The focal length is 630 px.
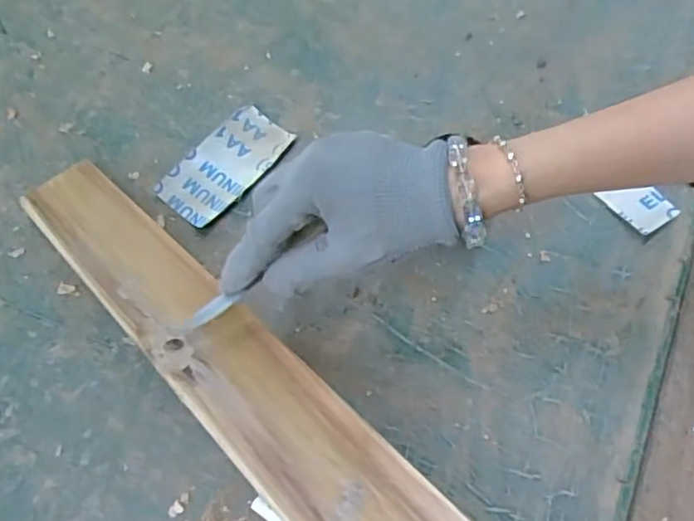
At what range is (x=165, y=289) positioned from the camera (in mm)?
374

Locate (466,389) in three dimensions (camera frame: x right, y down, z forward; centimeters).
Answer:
(7.9, 8.5, 41.5)

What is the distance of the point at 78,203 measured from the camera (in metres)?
0.437

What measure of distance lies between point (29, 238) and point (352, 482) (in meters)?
0.316

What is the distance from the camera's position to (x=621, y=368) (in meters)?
0.401

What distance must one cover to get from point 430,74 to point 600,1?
155 mm

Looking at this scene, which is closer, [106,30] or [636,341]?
[636,341]

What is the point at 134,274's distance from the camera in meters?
0.386

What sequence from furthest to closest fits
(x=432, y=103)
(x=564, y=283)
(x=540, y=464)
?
1. (x=432, y=103)
2. (x=564, y=283)
3. (x=540, y=464)

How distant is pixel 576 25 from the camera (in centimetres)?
51.1

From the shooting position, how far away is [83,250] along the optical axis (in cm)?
40.8

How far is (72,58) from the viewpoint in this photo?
517 mm

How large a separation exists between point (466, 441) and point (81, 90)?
39.5cm

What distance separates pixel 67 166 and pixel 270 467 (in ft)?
1.014

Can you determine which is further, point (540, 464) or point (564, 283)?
point (564, 283)

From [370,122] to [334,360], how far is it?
0.624 ft

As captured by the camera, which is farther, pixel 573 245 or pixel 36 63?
pixel 36 63

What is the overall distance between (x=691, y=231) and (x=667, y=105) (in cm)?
15.4

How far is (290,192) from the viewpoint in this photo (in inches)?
12.37

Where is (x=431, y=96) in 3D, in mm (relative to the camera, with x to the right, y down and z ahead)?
(66, -129, 497)

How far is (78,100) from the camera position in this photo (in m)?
0.500

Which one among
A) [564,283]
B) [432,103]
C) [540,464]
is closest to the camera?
[540,464]

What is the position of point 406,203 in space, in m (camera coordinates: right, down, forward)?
(0.029, -0.028, 0.306)
